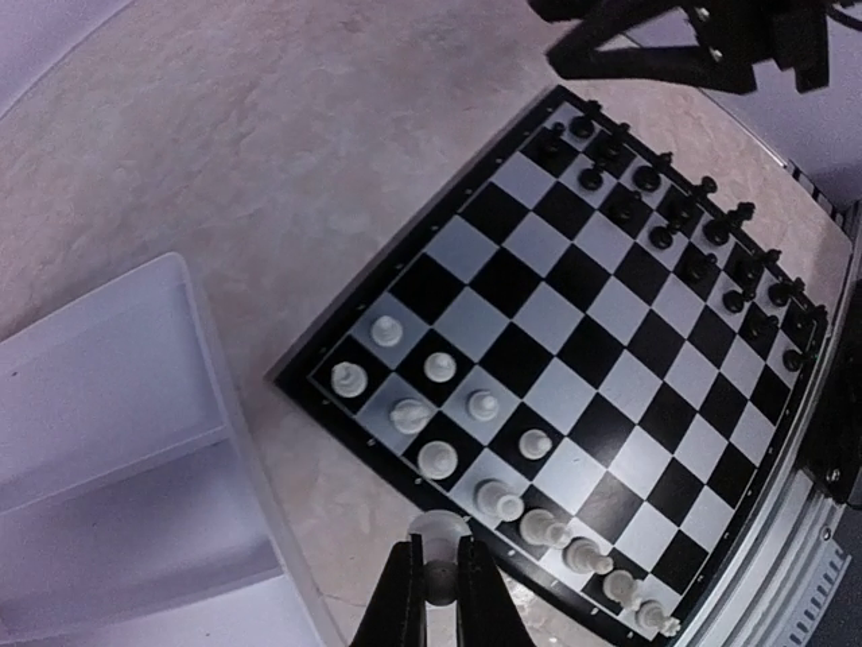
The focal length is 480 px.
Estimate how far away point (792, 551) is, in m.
0.248
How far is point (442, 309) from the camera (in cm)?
26.1
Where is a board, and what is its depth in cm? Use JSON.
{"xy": [560, 313], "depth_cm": 26.5}
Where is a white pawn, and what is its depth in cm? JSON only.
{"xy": [348, 376], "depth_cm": 24.3}
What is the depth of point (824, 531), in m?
0.251
